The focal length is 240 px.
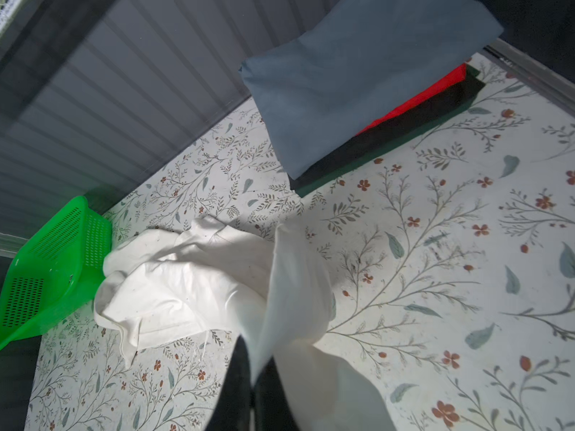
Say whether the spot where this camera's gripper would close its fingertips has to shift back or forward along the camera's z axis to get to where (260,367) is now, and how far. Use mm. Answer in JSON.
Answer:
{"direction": "back", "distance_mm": 20}

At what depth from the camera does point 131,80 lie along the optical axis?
0.447 m

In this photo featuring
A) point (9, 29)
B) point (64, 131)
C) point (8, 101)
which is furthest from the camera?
point (64, 131)

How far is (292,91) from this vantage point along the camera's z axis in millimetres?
341

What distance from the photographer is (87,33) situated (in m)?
0.364

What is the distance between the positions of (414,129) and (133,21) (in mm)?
480

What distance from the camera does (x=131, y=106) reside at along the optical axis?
0.485 m

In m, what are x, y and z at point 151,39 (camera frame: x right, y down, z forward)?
(-0.252, -0.305, 0.408)

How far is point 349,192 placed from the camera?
37.5 cm

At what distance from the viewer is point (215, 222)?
1.500ft

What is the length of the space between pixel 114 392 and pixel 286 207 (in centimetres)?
46.2

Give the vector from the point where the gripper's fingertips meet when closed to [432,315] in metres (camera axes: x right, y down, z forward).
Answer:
(0.169, 0.053, 0.196)

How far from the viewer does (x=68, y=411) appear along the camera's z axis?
17.98 inches

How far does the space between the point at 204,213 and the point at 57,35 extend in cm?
37.7

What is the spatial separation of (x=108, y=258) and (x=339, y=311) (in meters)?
0.518

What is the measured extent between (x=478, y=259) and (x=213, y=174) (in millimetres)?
445

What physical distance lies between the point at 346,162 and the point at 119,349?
1.742 feet

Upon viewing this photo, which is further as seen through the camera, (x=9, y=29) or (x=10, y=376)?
(x=10, y=376)

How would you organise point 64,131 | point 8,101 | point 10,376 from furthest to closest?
point 10,376 > point 64,131 > point 8,101

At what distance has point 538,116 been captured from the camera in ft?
1.036

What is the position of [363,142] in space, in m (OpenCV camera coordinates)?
(0.101, -0.094, 0.349)

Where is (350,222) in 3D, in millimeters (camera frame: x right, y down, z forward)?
(86, 9, 359)

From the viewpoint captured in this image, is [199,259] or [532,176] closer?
[532,176]

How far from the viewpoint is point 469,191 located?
0.316 metres

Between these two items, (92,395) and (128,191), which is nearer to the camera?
(92,395)

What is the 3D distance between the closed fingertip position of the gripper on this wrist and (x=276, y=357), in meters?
0.011

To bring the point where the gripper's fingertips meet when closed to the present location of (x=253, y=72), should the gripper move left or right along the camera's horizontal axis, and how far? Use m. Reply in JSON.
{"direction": "left", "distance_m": 0.041}
